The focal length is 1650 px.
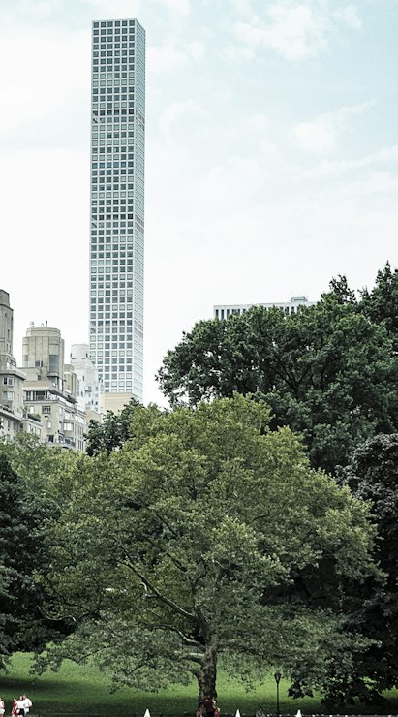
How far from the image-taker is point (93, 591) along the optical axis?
76855 mm

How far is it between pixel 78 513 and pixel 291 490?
10.2 meters

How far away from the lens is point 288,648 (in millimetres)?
70456

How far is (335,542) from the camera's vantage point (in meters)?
73.4

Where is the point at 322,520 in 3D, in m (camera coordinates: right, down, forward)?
(5.43, 7.14, 73.19)

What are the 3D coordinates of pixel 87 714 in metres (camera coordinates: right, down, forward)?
(-5.26, 16.78, 78.03)

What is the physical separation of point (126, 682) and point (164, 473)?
30.5 ft

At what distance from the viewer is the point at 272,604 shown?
7674 centimetres

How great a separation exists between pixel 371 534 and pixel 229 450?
24.2 ft

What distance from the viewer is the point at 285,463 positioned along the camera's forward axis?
245 ft

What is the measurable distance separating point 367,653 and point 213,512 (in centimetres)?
1120

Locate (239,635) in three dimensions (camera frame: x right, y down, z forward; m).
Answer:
(1.74, 11.94, 71.72)

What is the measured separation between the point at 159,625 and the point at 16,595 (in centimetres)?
816

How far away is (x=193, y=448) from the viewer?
2973 inches

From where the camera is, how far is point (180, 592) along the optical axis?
242 feet

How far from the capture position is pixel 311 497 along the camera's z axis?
2934 inches

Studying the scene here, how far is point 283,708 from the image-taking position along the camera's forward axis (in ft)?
258

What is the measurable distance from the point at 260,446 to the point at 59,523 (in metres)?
11.5
